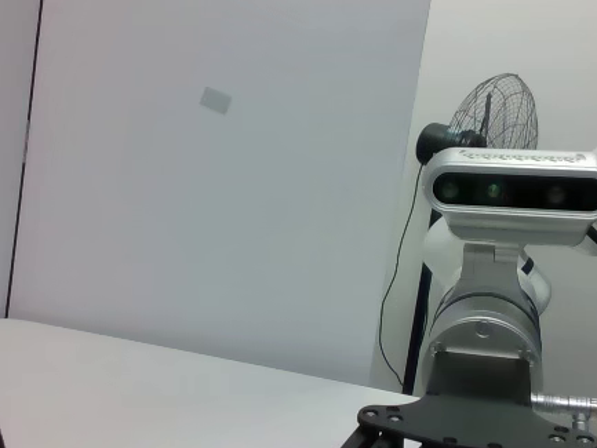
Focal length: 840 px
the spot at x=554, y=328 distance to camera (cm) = 202
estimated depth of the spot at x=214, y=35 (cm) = 82
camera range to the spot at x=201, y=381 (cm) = 75
